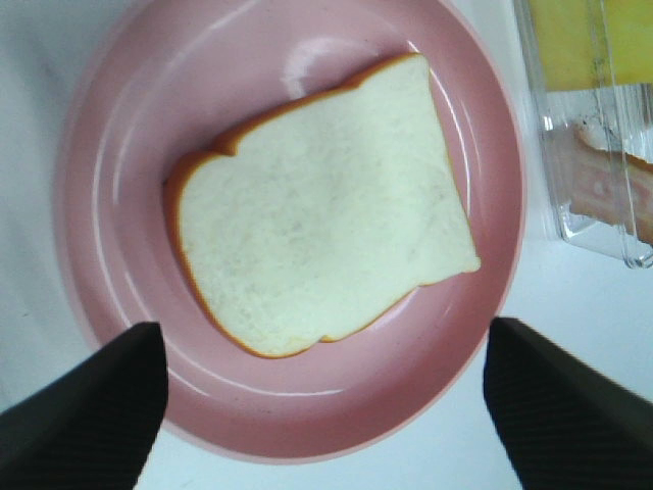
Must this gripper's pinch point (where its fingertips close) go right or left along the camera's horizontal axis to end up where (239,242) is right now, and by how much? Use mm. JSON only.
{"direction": "left", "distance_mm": 33}

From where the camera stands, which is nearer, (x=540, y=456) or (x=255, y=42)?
(x=540, y=456)

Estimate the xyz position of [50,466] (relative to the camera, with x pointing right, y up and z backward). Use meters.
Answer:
(-0.039, -0.034, -0.072)

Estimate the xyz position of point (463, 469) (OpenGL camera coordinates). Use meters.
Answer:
(0.083, -0.147, -0.304)

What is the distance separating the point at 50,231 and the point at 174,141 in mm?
57

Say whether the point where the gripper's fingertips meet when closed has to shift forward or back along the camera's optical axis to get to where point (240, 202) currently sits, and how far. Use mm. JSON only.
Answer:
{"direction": "forward", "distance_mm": 73}

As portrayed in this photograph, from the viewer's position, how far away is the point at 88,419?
8.3 cm

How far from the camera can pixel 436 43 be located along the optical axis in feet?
0.745

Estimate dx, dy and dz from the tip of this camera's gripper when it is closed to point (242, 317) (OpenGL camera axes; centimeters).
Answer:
(-3.3, -0.7, -8.1)

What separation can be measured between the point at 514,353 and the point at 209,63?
0.155m

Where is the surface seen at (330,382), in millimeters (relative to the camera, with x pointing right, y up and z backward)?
(3, -77, -244)

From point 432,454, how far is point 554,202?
16.6cm

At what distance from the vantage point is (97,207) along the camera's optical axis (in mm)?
183

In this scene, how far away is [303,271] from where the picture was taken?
0.208 metres

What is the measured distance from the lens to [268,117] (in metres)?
0.197

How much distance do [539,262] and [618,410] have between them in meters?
0.250

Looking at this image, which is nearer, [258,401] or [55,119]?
[55,119]

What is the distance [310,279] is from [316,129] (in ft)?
0.203

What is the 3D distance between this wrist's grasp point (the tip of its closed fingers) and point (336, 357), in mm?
129

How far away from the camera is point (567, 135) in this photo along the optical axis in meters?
0.281

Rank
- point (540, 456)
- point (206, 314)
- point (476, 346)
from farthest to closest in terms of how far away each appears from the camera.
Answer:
point (476, 346), point (206, 314), point (540, 456)

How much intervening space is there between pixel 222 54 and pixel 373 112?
0.066 m

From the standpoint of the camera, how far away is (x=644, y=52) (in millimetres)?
229

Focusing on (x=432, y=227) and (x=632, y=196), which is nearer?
(x=432, y=227)

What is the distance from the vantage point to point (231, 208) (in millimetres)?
193

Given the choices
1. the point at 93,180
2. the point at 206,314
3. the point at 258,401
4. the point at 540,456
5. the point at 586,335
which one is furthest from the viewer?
the point at 586,335

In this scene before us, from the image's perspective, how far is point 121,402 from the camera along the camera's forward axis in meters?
0.096
